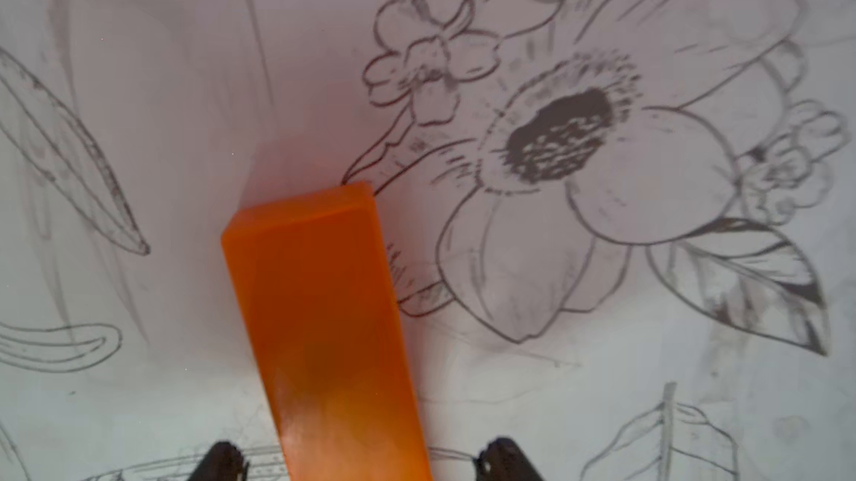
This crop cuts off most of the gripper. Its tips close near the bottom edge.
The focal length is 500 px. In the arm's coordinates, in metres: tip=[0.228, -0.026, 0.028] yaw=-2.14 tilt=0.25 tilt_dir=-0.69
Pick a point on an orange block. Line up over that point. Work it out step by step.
Orange block: pixel (334, 390)
Going straight down, the gripper lands at: (366, 440)
Gap right in the image ≈ -0.007 m
Gap up in the image ≈ 0.011 m
Image right, in the arm's axes = (cos(yaw), sin(yaw)) = (cos(-2.14), sin(-2.14)) = (-0.539, -0.842)
Image up, in the arm's axes = (-sin(yaw), cos(yaw)) = (0.842, -0.539)
Move = gap right · image right + gap up · image up = -0.007 · (-0.539, -0.842) + 0.011 · (0.842, -0.539) = (0.013, 0.000) m
Goal = tip + move = (0.228, -0.026) + (0.013, 0.000) = (0.241, -0.026) m
Distance to move = √(0.013² + 0.000²) = 0.013 m
Lined up already (within 0.02 m)? 0.013 < 0.02, so yes
